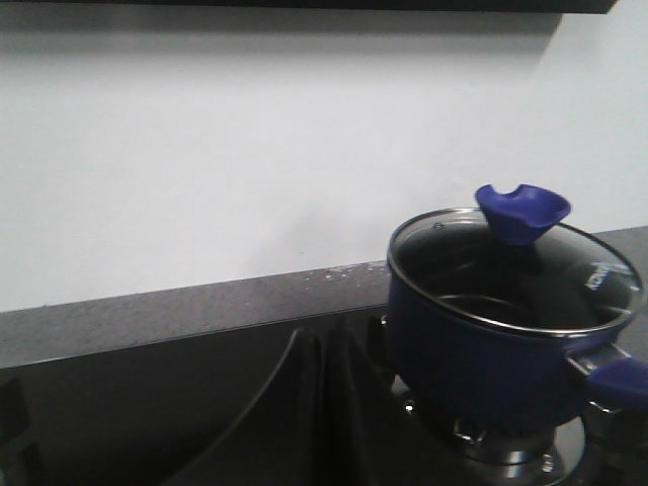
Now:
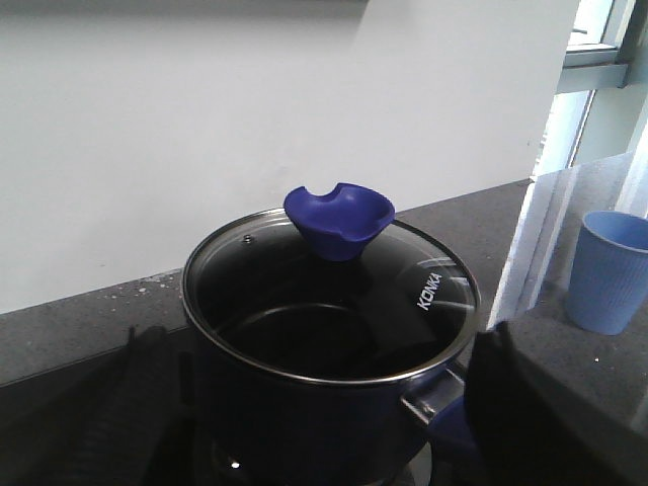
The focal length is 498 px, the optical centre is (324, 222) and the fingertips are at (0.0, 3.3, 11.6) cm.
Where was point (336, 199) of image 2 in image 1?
[518, 197]
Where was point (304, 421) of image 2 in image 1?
[480, 359]
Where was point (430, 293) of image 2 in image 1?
[599, 278]
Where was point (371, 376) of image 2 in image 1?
[541, 328]
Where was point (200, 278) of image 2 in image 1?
[401, 249]
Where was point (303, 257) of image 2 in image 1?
[482, 244]
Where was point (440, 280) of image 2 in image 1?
[609, 272]
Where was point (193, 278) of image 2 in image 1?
[396, 248]
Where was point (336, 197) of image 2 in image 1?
[518, 195]
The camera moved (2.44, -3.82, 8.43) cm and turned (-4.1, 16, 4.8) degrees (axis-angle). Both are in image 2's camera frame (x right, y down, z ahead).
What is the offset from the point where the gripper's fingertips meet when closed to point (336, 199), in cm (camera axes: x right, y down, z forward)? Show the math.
Match in image 1: (518, 197)
Lens distortion: small
Corrected for the turn = (518, 197) rotated by (4.1, -16, -4.8) degrees = (367, 154)
Shift in y = 154 - 199 = -45 px
Pixels from centre = 154 - 222 = -68 px
Depth = (focal length * move down - pixels from centre * move ahead) / shift = (498 * (-3.82) - (-68) * 8.43) / (-45) = (-1902.36 - (-573.24)) / (-45) = -1329.12 / (-45) = 29.5 cm
Right of the camera = (x - centre x) * depth / focal length = (336 - 324) * 29.5 / 498 = 0.7 cm
Down from the camera = (y - centre y) * depth / focal length = (199 - 222) * 29.5 / 498 = -1.4 cm
Offset = (right, down, depth) - fingertips = (0.7, -1.4, 29.5) - (0.0, 3.3, 11.6) = (0.7, -4.7, 17.9) cm
If I closed now, would that point be between the fingertips? no
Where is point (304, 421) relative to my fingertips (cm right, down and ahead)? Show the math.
Match in image 1: (480, 359)
Lens distortion: small
Corrected for the turn = (480, 359) rotated by (4.1, -16, -4.8) degrees = (344, 309)
Shift in y = 309 - 421 = -112 px
Pixels from centre = 309 - 222 = 87 px
Depth = (focal length * move down - pixels from centre * move ahead) / shift = (498 * (-3.82) - 87 * 8.43) / (-112) = (-1902.36 - 733.41) / (-112) = -2635.77 / (-112) = 23.5 cm
Right of the camera = (x - centre x) * depth / focal length = (304 - 324) * 23.5 / 498 = -0.9 cm
Down from the camera = (y - centre y) * depth / focal length = (421 - 222) * 23.5 / 498 = 9.4 cm
Offset = (right, down, depth) - fingertips = (-0.9, 9.4, 23.5) - (0.0, 3.3, 11.6) = (-0.9, 6.1, 11.9) cm
If I closed now, would that point be between the fingertips? no
